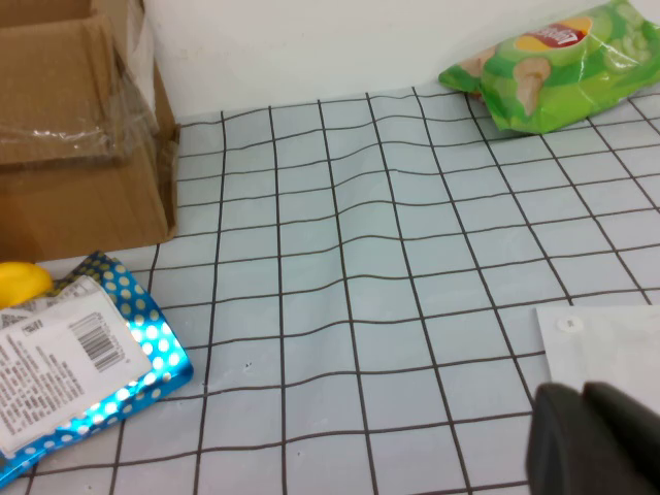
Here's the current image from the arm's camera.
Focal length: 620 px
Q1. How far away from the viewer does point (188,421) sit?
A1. 38.5 centimeters

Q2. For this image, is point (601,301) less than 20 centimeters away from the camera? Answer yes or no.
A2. no

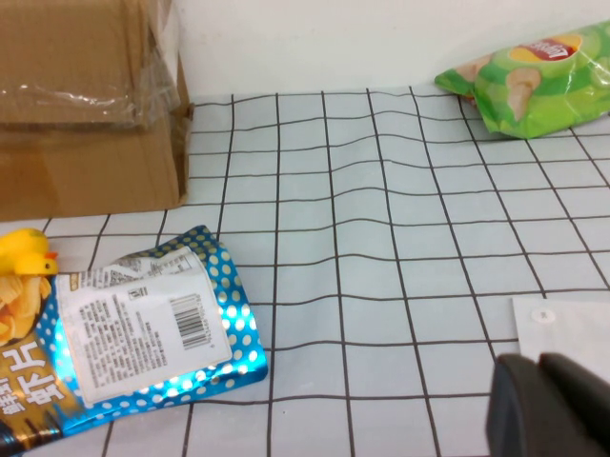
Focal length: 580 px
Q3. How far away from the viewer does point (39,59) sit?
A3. 38.7 centimeters

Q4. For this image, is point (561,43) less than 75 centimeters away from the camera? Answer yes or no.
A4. yes

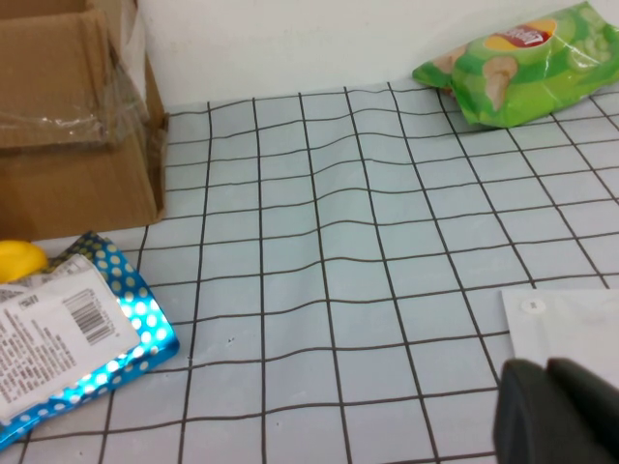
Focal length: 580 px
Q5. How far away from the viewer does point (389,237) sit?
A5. 48.4 centimeters

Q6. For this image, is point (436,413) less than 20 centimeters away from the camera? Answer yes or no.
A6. no

